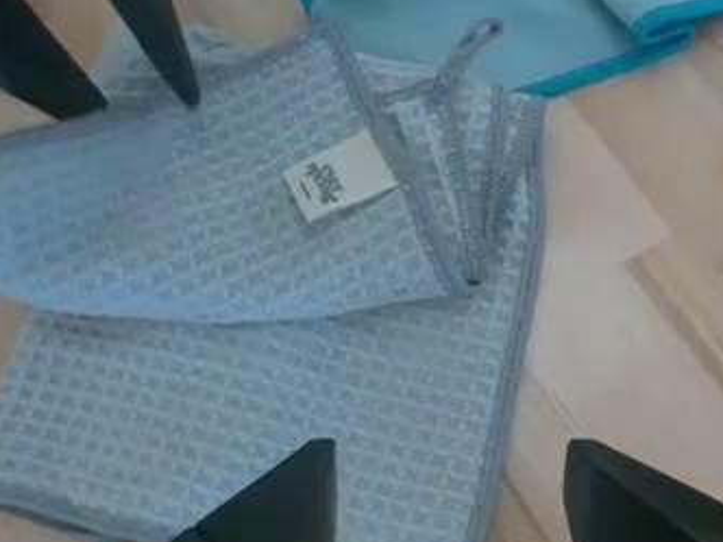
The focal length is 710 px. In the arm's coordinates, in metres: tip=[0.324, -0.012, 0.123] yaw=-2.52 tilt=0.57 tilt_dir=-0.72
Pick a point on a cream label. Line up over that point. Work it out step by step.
Cream label: at (316, 179)
Going straight down, the gripper lands at: (471, 477)
Offset right in the image ≈ -0.049 m
Offset up in the image ≈ 0.098 m
Image right, in the arm's axes = (cos(yaw), sin(yaw)) = (cos(-2.52), sin(-2.52)) = (-0.813, -0.582)
Image up, in the arm's axes = (-sin(yaw), cos(yaw)) = (0.582, -0.813)
Move = offset right × image right + offset up × image up = -0.049 × (-0.813, -0.582) + 0.098 × (0.582, -0.813) = (0.097, -0.051) m
Target = tip + move = (0.324, -0.012) + (0.097, -0.051) = (0.421, -0.063) m
Distance to move = √(0.097² + (-0.051)²) = 0.110 m
Lined up before the move (within 0.02 m)? 0.110 ≥ 0.02, so no
